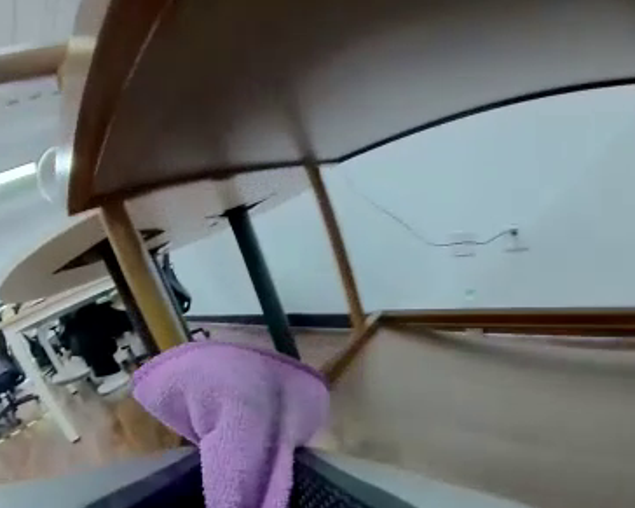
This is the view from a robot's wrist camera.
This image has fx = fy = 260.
Next: depth of the point at 46,472 minus depth of the point at 220,355. around 48 cm
Estimate how far the point at 259,409 lies from the point at 220,449 in the physical scene. around 2 cm
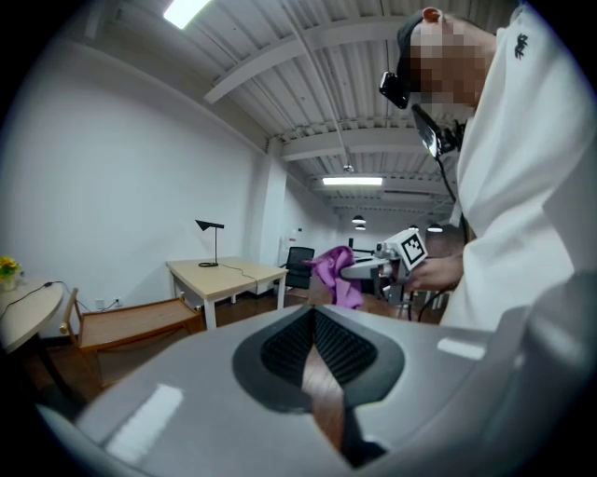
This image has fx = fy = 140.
Estimate how far the point at 344,227 lies from the point at 179,196 in the physical scene. around 469 cm
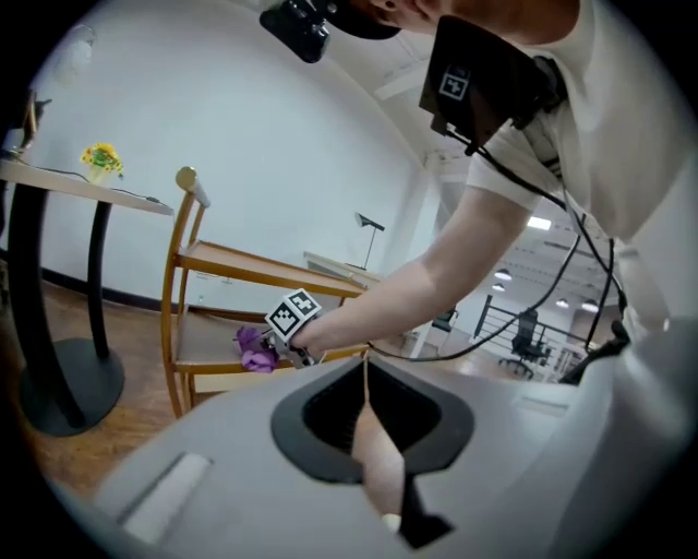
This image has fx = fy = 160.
Estimate how far the point at 376,254 lies from the point at 290,221 in the physical scene. around 108 cm
